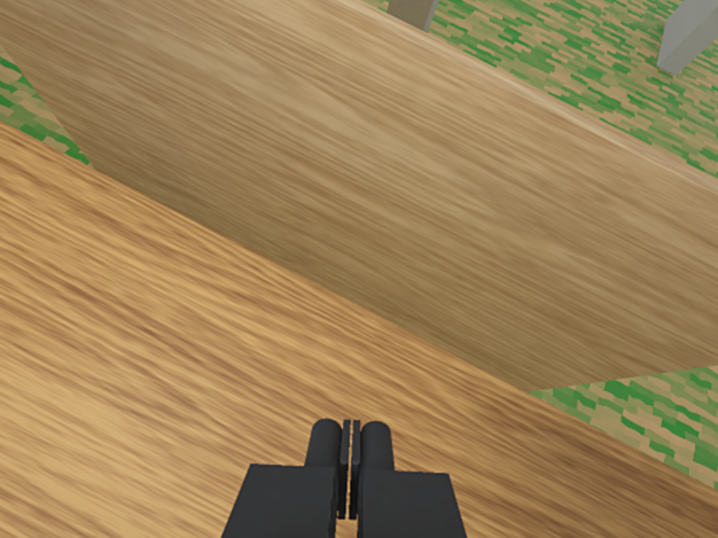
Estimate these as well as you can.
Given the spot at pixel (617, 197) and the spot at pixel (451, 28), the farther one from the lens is the spot at pixel (451, 28).
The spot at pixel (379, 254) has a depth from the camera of 753 mm.
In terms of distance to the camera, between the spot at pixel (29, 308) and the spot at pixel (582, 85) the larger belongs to the spot at pixel (582, 85).
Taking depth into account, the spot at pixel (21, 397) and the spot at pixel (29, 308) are 76 mm apart.
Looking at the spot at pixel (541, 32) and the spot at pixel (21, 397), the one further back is the spot at pixel (541, 32).
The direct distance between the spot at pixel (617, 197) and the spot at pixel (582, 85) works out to 1913 mm.
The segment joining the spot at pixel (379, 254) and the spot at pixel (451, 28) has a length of 1689 mm.
